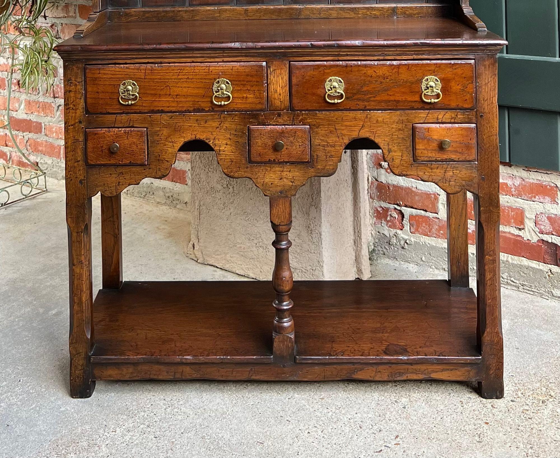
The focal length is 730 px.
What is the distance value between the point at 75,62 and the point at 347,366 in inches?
43.6

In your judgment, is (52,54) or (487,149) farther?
(52,54)

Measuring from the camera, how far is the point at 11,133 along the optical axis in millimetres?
3791

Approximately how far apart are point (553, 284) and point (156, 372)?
58.5 inches

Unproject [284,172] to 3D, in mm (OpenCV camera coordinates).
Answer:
(13, -151, 1956)

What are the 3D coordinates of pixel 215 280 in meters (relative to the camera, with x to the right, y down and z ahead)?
(-0.26, 0.21, 2.91)

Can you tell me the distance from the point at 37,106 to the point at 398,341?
2943 mm

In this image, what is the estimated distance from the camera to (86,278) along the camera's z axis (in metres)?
2.03

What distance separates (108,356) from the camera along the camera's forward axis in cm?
207

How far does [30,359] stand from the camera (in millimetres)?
2334

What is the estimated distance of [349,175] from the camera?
2848 millimetres

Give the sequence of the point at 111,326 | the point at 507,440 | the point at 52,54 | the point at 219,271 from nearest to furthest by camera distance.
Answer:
the point at 507,440, the point at 111,326, the point at 219,271, the point at 52,54

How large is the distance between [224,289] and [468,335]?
831mm

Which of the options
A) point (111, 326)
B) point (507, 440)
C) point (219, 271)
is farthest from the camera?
point (219, 271)

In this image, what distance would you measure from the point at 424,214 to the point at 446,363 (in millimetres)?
1022

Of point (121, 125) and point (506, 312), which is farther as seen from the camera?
point (506, 312)

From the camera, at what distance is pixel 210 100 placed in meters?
1.92

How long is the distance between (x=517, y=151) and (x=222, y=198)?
114 centimetres

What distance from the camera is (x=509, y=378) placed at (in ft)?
7.12

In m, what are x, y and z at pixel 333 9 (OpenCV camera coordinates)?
(0.17, -0.69, 2.29)

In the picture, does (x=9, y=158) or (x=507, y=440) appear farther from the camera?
(x=9, y=158)

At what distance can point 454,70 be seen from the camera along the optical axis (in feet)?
6.16

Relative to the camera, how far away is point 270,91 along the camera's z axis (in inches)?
75.0
